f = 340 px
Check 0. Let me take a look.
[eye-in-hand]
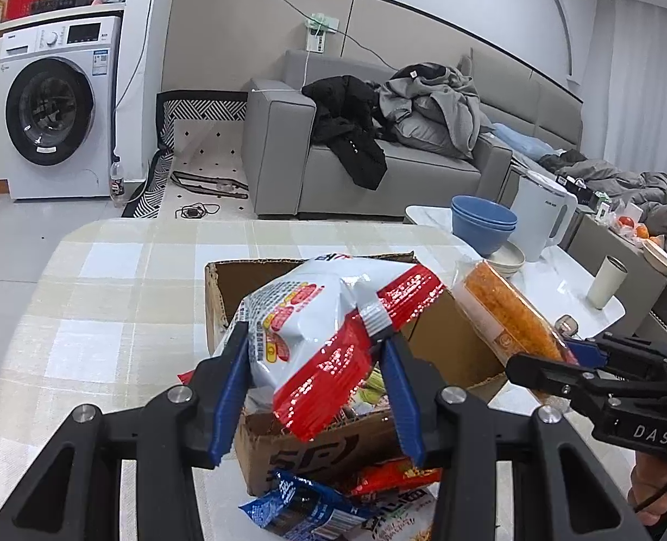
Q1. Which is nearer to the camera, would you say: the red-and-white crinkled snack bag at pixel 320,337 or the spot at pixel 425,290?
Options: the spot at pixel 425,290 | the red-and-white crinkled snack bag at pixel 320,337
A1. the red-and-white crinkled snack bag at pixel 320,337

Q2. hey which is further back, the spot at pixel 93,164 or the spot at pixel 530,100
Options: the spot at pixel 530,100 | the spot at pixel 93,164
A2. the spot at pixel 530,100

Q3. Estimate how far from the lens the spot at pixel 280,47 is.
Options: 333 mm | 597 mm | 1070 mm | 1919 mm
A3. 1919 mm

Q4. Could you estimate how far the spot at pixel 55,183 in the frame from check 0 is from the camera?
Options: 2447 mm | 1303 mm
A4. 1303 mm

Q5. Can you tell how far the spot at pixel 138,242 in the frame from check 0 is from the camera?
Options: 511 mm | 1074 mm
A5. 511 mm

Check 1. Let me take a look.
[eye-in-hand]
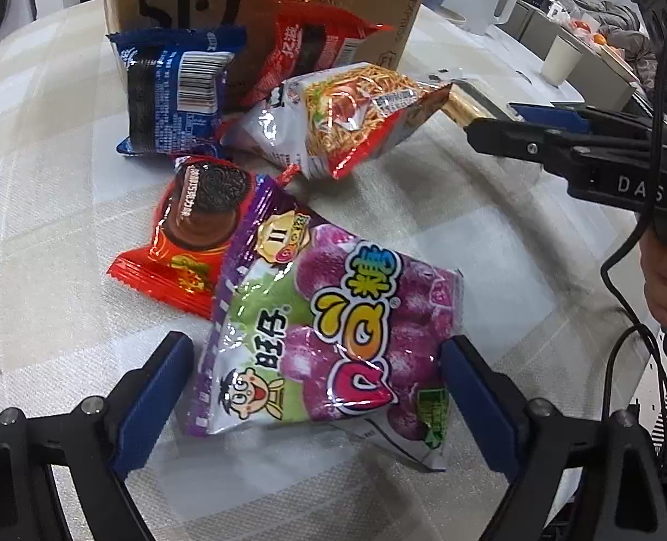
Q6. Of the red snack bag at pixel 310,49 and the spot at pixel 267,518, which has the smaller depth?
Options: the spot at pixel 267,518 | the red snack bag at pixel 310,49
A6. the spot at pixel 267,518

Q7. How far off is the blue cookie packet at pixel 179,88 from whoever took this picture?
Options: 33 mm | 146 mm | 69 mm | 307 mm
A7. 146 mm

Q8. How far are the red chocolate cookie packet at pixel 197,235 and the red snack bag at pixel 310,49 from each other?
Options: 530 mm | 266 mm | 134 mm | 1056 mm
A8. 134 mm

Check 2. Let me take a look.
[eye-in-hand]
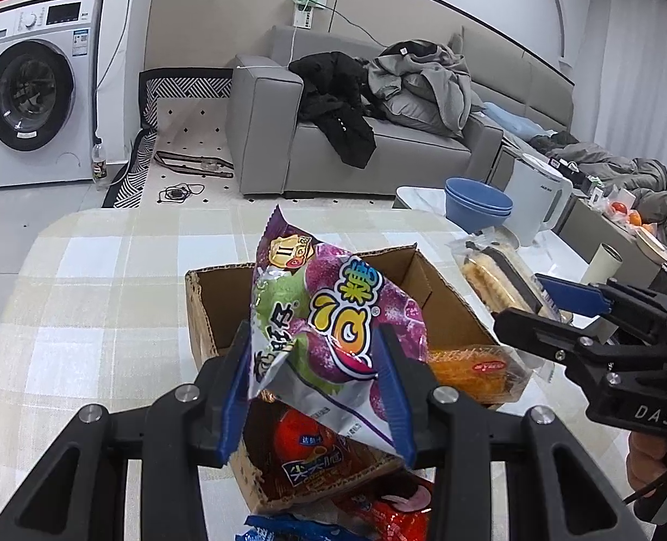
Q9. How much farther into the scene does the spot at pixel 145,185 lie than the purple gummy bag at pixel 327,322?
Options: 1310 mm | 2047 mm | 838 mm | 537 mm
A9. 1310 mm

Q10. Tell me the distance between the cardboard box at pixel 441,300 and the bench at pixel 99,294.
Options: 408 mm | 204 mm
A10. 408 mm

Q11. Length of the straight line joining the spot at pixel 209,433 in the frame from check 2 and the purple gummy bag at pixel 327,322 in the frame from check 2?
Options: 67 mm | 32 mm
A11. 67 mm

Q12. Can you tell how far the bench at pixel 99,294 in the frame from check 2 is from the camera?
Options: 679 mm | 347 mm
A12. 347 mm

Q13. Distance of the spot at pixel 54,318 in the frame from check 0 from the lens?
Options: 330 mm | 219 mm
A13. 330 mm

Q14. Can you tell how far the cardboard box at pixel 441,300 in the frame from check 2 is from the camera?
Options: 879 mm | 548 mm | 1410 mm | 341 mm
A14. 341 mm

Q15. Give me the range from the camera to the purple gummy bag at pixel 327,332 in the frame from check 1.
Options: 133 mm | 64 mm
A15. 133 mm

